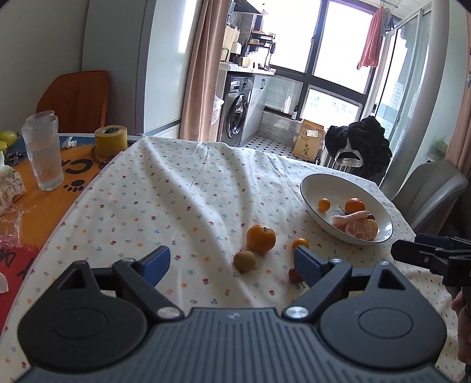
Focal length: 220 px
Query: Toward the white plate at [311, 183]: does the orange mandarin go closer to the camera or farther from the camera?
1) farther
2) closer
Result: 1
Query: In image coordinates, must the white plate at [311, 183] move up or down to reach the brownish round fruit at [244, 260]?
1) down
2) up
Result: 1
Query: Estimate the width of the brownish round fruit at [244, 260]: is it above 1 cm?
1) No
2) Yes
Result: 2
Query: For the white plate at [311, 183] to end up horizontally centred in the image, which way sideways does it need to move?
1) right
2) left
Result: 2
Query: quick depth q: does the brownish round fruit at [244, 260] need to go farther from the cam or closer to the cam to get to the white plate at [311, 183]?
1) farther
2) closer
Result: 1
